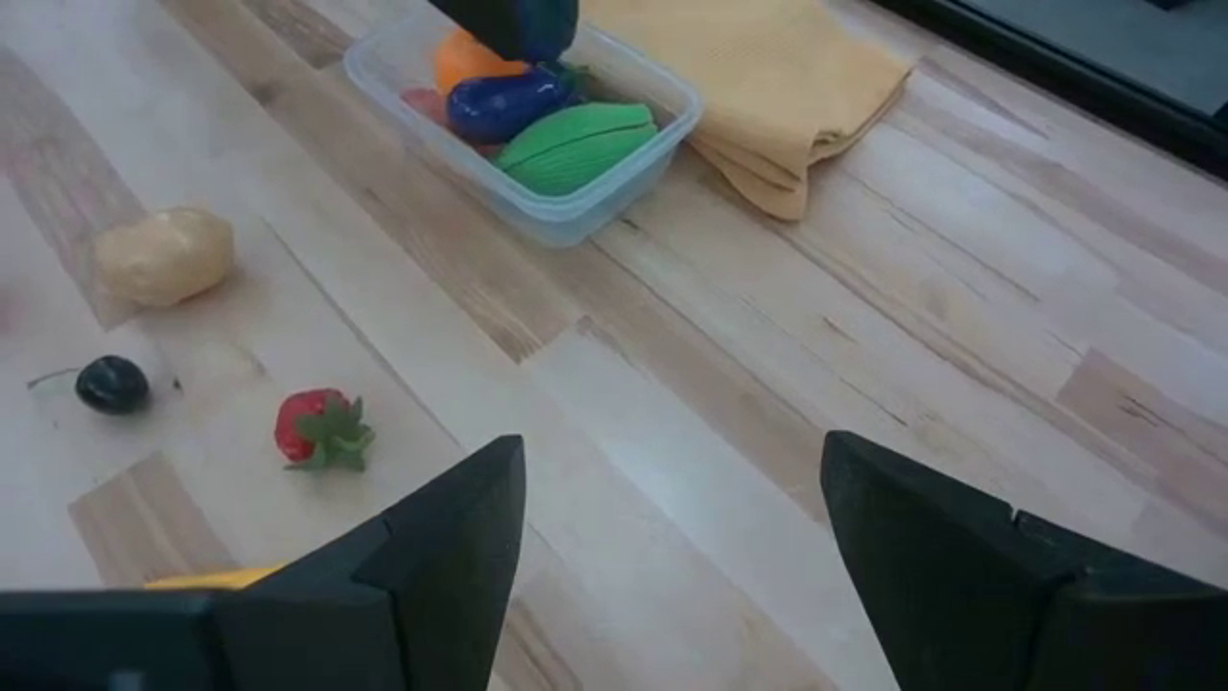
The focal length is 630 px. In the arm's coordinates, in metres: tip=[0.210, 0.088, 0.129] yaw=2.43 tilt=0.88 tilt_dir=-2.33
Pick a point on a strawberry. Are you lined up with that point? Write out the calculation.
Strawberry: pixel (321, 434)
Where the gripper would land if lowered straight down: (618, 595)
Error right in the picture ≈ -0.119 m
Error up in the picture ≈ 0.054 m
Picture right, in the arm's axes = (cos(yaw), sin(yaw)) = (cos(2.43), sin(2.43)) = (-0.757, 0.653)
Picture up, in the arm's axes = (-sin(yaw), cos(yaw)) = (-0.653, -0.757)
Move = error right × picture right + error up × picture up = -0.119 × (-0.757, 0.653) + 0.054 × (-0.653, -0.757) = (0.055, -0.119) m
Goal = tip + move = (0.210, 0.088) + (0.055, -0.119) = (0.265, -0.031) m
Length of the move = √(0.055² + (-0.119)²) = 0.131 m
Lined up (within 0.02 m)? 0.131 ≥ 0.02, so no
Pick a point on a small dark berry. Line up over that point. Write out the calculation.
Small dark berry: pixel (112, 384)
Where the gripper would land if lowered straight down: (618, 595)
Error right in the picture ≈ -0.216 m
Error up in the picture ≈ 0.078 m
Picture right, in the arm's axes = (cos(yaw), sin(yaw)) = (cos(2.43), sin(2.43)) = (-0.757, 0.653)
Picture up, in the arm's axes = (-sin(yaw), cos(yaw)) = (-0.653, -0.757)
Move = error right × picture right + error up × picture up = -0.216 × (-0.757, 0.653) + 0.078 × (-0.653, -0.757) = (0.113, -0.200) m
Goal = tip + move = (0.210, 0.088) + (0.113, -0.200) = (0.323, -0.112) m
Length of the move = √(0.113² + (-0.200)²) = 0.230 m
Lined up before moving (within 0.02 m)? 0.230 ≥ 0.02, so no
